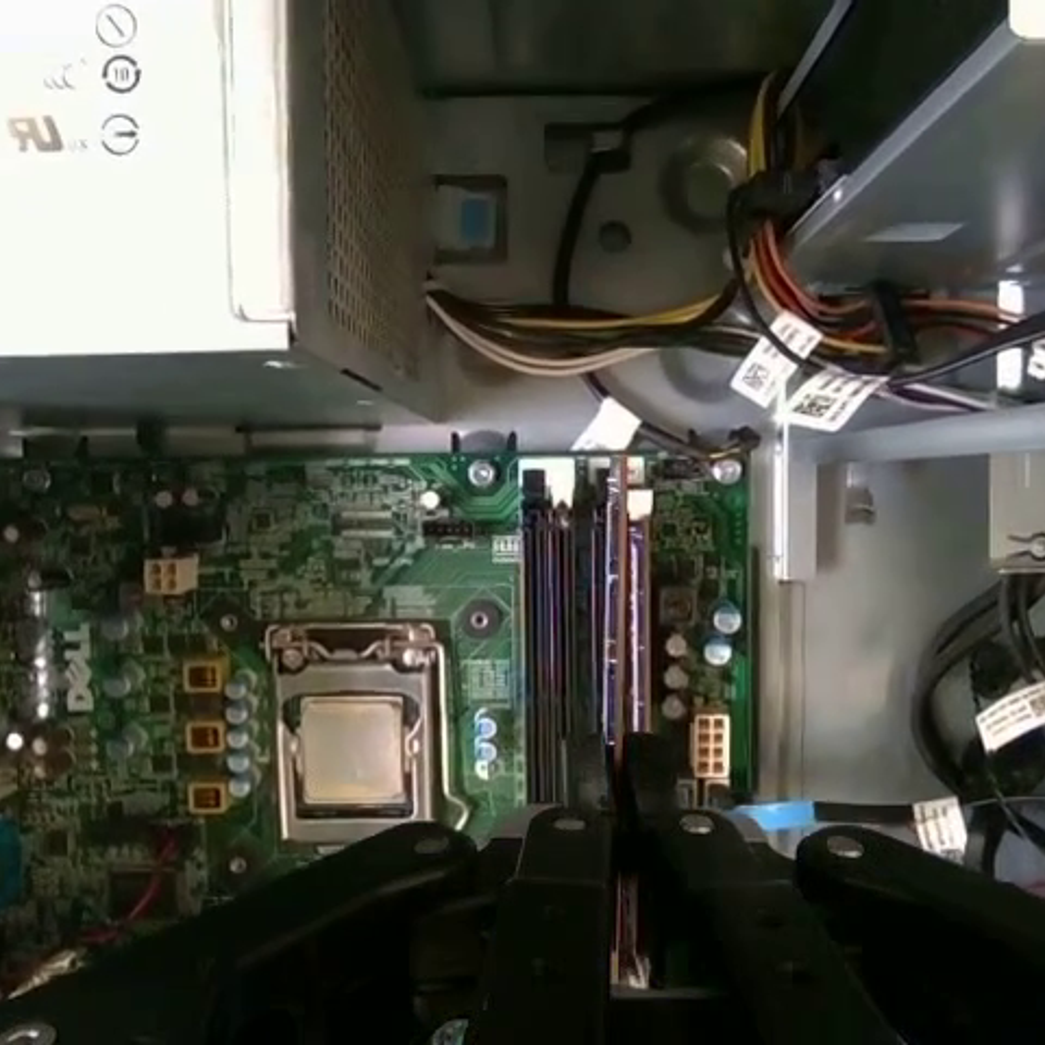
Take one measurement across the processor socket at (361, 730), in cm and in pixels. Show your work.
Physical span ~ 5.1 cm
Edges: (278, 737), (449, 723)
Span in the image = sqrt((449 - 278)**2 + (737 - 723)**2) = 172 px
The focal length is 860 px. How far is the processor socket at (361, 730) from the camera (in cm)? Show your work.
Distance = focal length * physical span / span in the image = 860 * 5.1 / 172 = 25.5 cm
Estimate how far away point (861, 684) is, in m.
0.277
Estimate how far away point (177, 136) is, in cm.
10.9
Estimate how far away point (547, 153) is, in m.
0.258
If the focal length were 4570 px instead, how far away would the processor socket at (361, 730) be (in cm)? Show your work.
Distance = focal length * physical span / span in the image = 4570 * 5.1 / 172 = 135.5 cm
